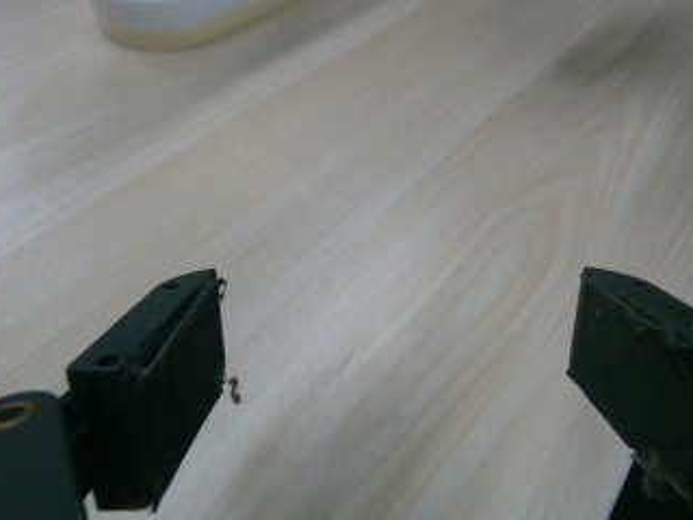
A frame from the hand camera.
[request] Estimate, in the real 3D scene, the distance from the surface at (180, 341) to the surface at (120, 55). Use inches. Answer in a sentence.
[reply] Between the surface at (180, 341) and the surface at (120, 55), the distance is 8.2 inches.
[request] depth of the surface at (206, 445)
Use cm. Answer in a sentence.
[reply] The camera sees the surface at (206, 445) at a depth of 12.8 centimeters.
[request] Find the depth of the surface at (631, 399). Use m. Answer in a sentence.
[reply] From where the picture was taken, the surface at (631, 399) is about 0.077 meters away.
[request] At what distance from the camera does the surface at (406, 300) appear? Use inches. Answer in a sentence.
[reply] The surface at (406, 300) lies at roughly 6.1 inches from the camera.
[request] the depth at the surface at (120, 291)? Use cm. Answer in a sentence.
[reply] In camera coordinates, the surface at (120, 291) has a depth of 15.1 centimeters.
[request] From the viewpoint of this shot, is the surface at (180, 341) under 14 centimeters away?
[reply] Yes
